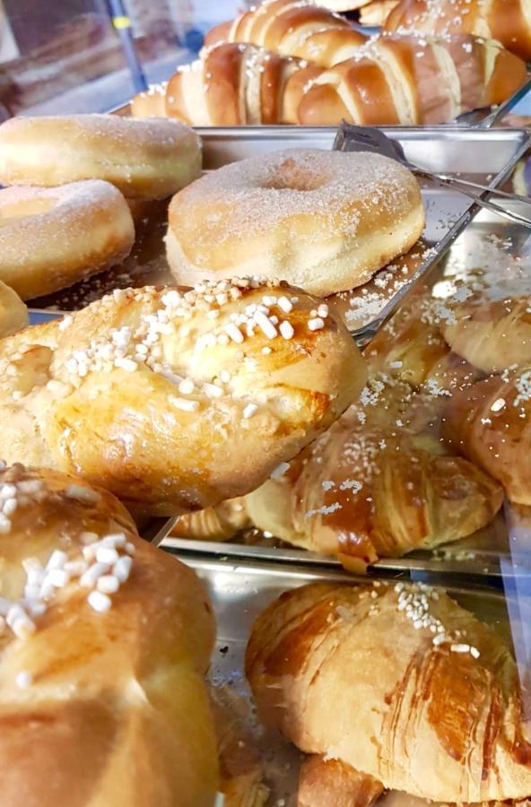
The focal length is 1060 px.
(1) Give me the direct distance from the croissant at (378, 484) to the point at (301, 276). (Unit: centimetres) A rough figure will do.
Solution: Looks like 16 centimetres.
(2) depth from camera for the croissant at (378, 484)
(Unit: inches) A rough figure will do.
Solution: It's roughly 20 inches from the lens.
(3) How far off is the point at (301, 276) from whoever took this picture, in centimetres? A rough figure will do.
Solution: Approximately 62 centimetres.
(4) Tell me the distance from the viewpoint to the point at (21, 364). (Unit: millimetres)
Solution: Its depth is about 469 millimetres.
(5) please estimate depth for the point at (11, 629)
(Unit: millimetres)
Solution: 380 millimetres, roughly.
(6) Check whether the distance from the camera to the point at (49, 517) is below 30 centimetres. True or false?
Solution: false
